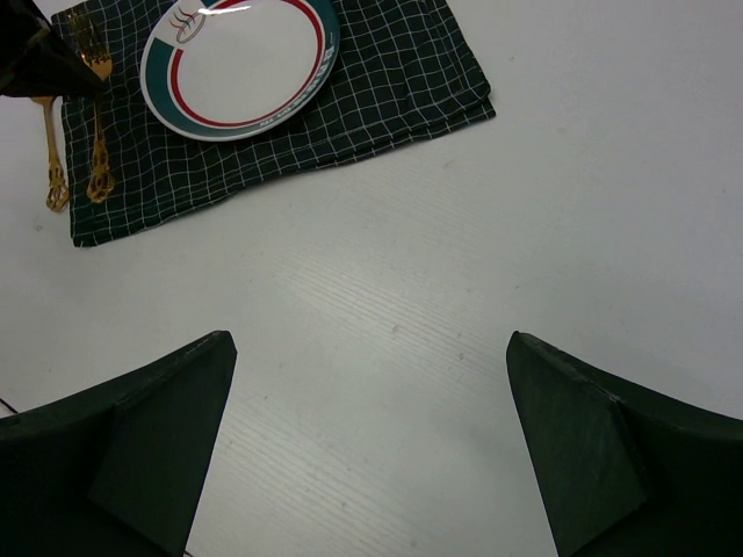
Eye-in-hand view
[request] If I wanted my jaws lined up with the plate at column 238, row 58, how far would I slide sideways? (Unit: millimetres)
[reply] left 130
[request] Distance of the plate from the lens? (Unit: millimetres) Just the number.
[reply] 448
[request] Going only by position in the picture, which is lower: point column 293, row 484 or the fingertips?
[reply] point column 293, row 484
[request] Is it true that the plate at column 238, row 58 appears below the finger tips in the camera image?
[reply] no
